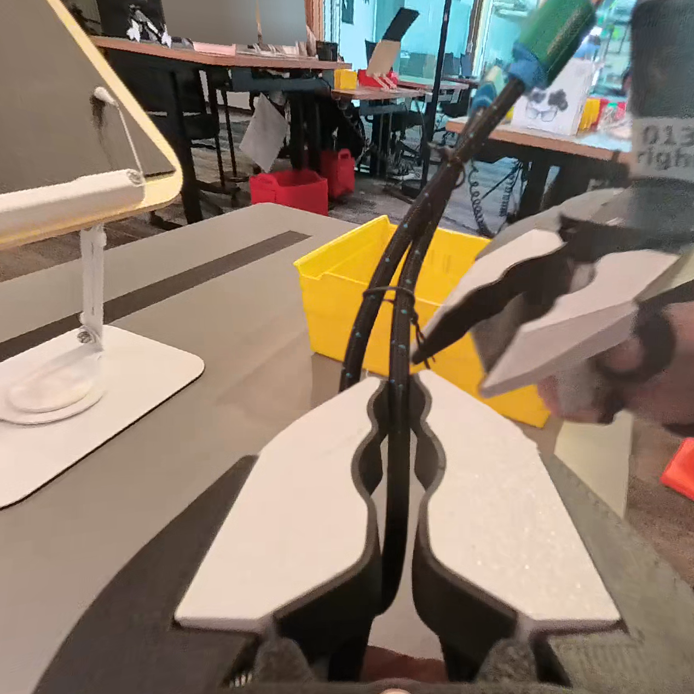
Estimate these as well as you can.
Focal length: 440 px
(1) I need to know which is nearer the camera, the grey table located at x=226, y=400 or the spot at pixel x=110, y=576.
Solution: The spot at pixel x=110, y=576.
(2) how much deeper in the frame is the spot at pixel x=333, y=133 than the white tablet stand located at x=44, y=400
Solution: 3283 millimeters behind.
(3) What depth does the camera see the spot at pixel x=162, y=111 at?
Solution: The depth is 2969 millimeters.
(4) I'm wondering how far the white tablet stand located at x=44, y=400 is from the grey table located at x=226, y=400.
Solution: Somewhere around 147 millimeters.
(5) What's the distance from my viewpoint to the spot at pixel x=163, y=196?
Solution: 431 millimeters.
